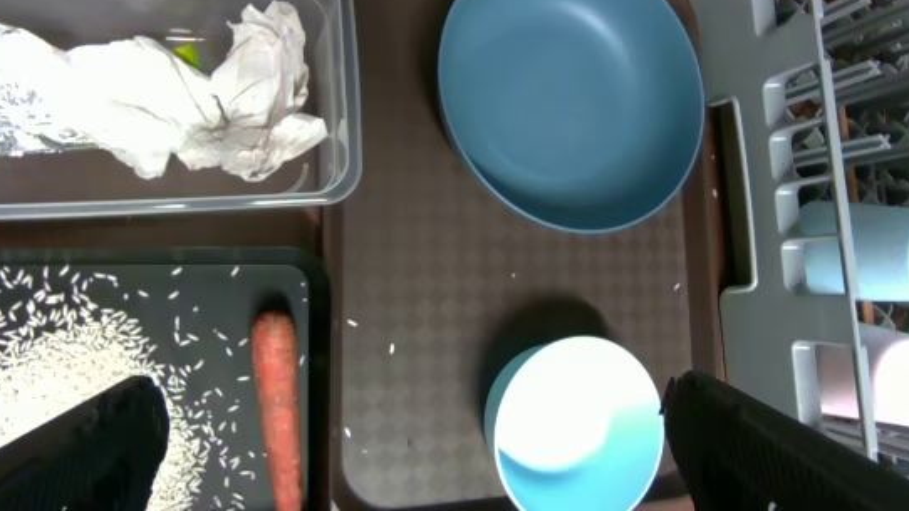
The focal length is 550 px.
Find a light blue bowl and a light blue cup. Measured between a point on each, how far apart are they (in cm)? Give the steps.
Light blue bowl: at (569, 76), depth ≈ 42.3 cm
Light blue cup: at (572, 402), depth ≈ 39.1 cm
Gap in the image plane ≈ 24.3 cm
Depth gap = 42.3 - 39.1 = 3.2 cm
Total distance = √(gap in the image plane² + depth gap²) = √(24.3² + 3.2²) = 24.5 cm
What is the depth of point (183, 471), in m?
0.327
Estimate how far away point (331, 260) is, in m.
0.360
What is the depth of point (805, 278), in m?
0.378
